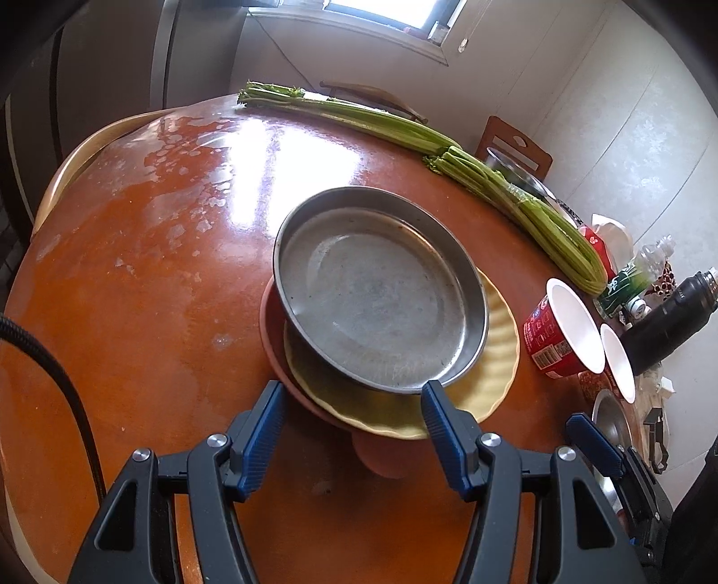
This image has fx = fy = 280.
* **the scalloped yellow plate @ [498, 360] depth:** 0.150 meters
* **distance between the pink plate @ [272, 342] and the round metal pan @ [382, 292]:** 0.072 meters
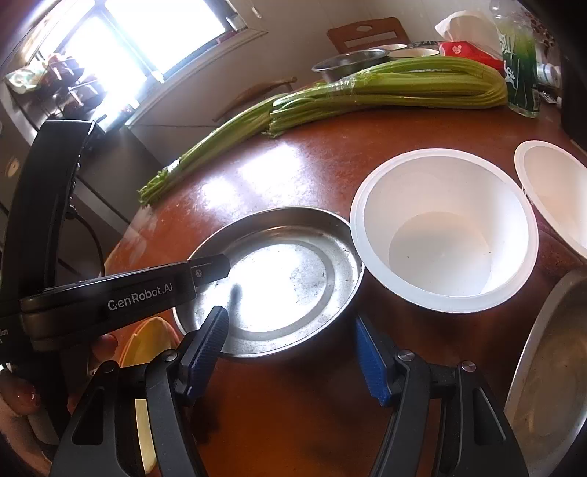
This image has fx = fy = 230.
* **the spot at pixel [469, 254] depth:** 0.118 meters
* **distance between the steel plate @ [279, 283] and the spot at pixel [469, 254]:** 0.137 meters
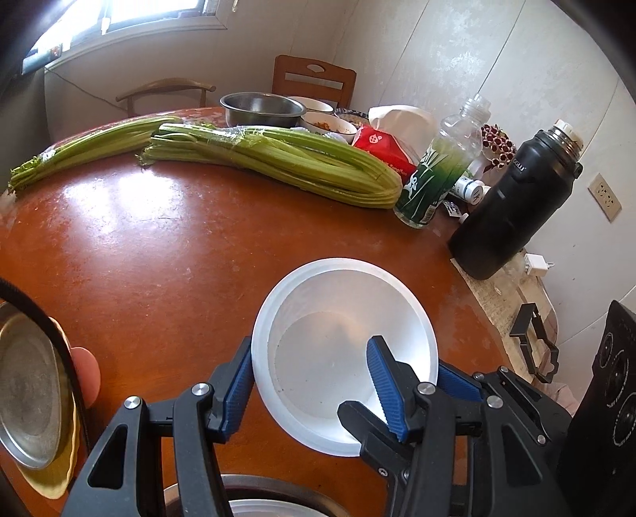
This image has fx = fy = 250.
* **the steel bowl @ [262, 107] depth:** 0.394 meters
* **distance between the spot at pixel [286, 157] and the black flask @ [513, 207]:** 0.316 meters
